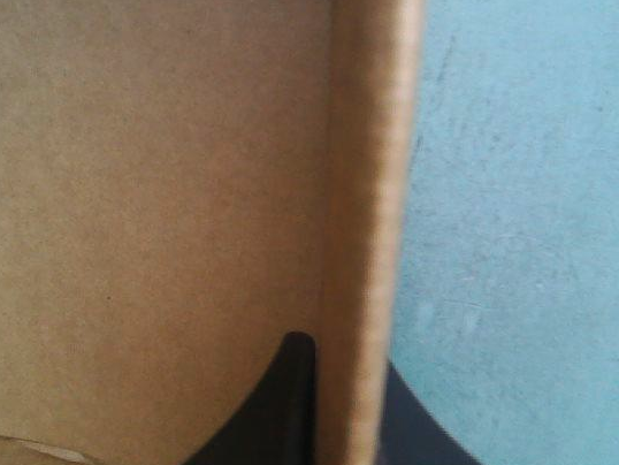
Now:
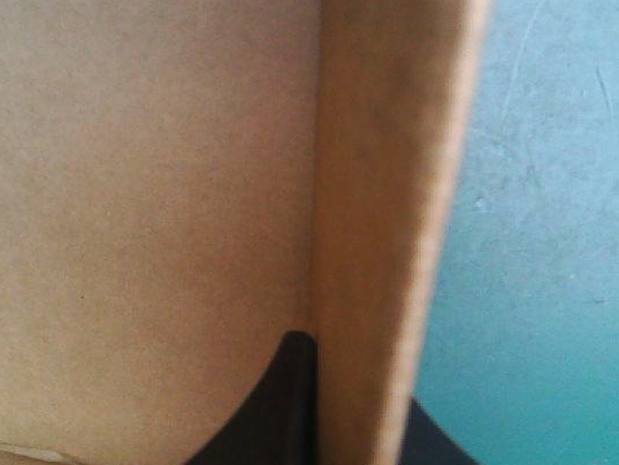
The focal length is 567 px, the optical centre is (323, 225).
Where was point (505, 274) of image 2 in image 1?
[564, 333]
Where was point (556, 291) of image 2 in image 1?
[599, 349]
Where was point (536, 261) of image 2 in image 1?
[584, 327]
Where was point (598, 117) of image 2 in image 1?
[618, 238]
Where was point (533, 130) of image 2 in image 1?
[577, 241]
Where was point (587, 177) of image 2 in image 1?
[614, 274]
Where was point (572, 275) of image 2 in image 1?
[609, 339]
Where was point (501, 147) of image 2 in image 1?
[557, 250]
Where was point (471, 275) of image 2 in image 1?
[540, 332]
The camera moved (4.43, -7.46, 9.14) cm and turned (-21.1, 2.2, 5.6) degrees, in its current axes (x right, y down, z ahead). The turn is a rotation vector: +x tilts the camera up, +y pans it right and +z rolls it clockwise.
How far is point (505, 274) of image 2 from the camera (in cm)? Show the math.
Same point in image 1: (564, 333)
Lens distortion: small
Without the rotation = (564, 333) rotated by (21.1, -2.2, -5.6) degrees = (539, 99)
Parallax in y = 99 - 274 = -175 px
Pixels from centre = 99 - 225 = -126 px
Depth = (focal length · move down - pixels from centre · move ahead) / parallax = (567 · (-7.46) - (-126) · 9.14) / (-175) = (-4229.82 - (-1151.64)) / (-175) = -3078.18 / (-175) = 17.6 cm
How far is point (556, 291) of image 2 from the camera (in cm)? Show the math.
Same point in image 1: (599, 349)
Lens distortion: small
Without the rotation = (599, 349) rotated by (21.1, -2.2, -5.6) degrees = (572, 112)
Parallax in y = 112 - 291 = -179 px
Pixels from centre = 112 - 225 = -113 px
Depth = (focal length · move down - pixels from centre · move ahead) / parallax = (567 · (-7.46) - (-113) · 9.14) / (-179) = (-4229.82 - (-1032.82)) / (-179) = -3197 / (-179) = 17.9 cm
